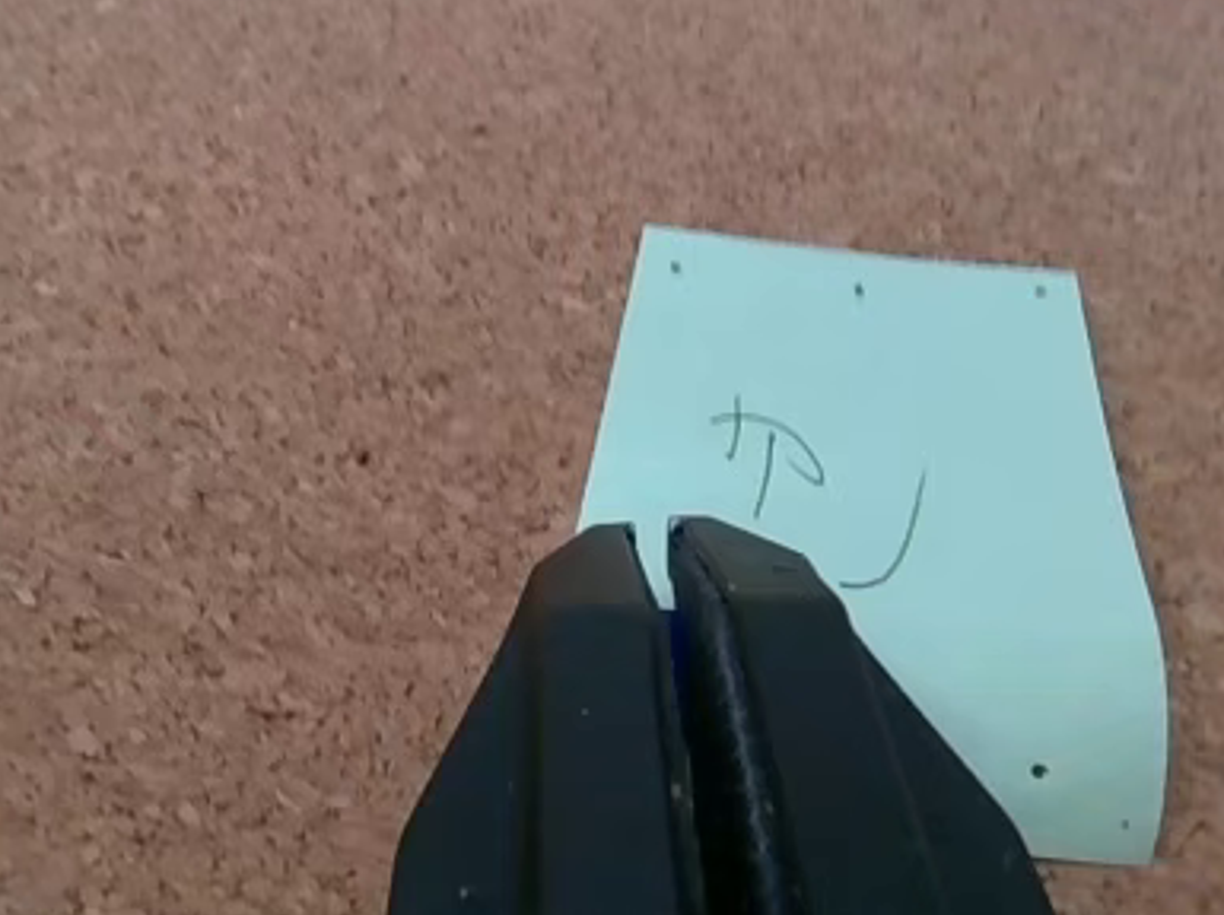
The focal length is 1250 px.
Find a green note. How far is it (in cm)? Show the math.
Position in the image: (891, 525)
Endpoints: (581, 512), (1147, 575)
Apparent span = sqrt((1147 - 581)^2 + (575 - 512)^2) = 569 px
True span ≈ 5.5 cm
Distance = focal length * true span / apparent span = 1250 * 5.5 / 569 = 12.1 cm
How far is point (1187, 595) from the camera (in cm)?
11.9
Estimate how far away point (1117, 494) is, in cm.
12.7
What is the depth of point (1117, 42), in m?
0.189
